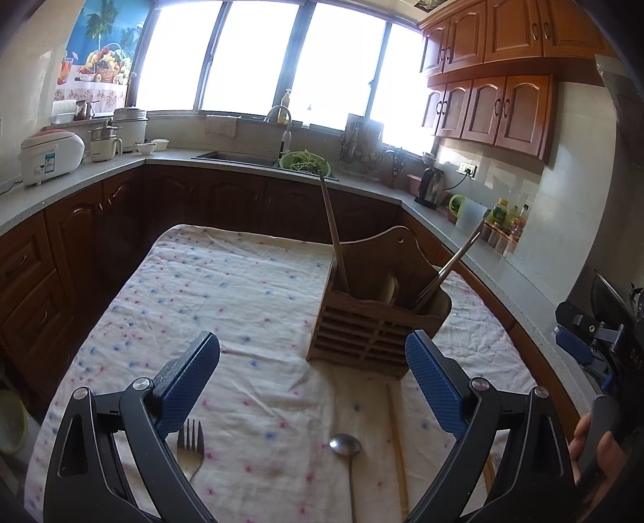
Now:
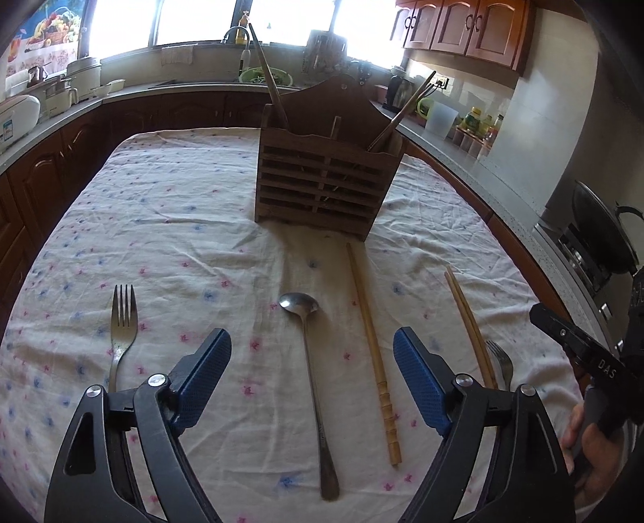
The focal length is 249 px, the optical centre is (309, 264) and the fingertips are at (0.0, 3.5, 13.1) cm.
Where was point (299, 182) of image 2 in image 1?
[352, 337]
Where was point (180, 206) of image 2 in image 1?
[234, 334]
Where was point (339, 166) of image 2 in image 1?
[390, 327]
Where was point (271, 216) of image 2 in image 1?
[321, 358]
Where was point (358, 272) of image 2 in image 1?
[394, 413]
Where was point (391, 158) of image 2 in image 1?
[436, 320]
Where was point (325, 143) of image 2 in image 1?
[381, 309]
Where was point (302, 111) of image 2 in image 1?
[359, 264]
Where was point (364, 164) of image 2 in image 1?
[411, 326]
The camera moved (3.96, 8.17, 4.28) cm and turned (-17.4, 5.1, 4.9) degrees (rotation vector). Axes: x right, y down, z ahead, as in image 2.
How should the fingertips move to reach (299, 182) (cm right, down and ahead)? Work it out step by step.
Same point in image 1: (352, 337)
Lens distortion: too large to triangulate
Depth ~ 26.1 cm
Right of the camera ~ -1.1 cm
Down from the camera ~ -8.8 cm
Offset = (right, down, depth) - fingertips = (-1.1, -8.8, 26.1) - (0.0, 3.5, 13.1) = (-1.1, -12.3, 13.0) cm
Is that point where the fingertips would close? no
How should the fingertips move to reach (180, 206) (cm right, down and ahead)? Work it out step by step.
Same point in image 1: (234, 334)
Lens distortion: too large to triangulate
Depth ~ 28.5 cm
Right of the camera ~ -16.7 cm
Down from the camera ~ -7.5 cm
Offset = (right, down, depth) - fingertips = (-16.7, -7.5, 28.5) - (0.0, 3.5, 13.1) = (-16.7, -11.0, 15.4) cm
Is that point where the fingertips would close? no
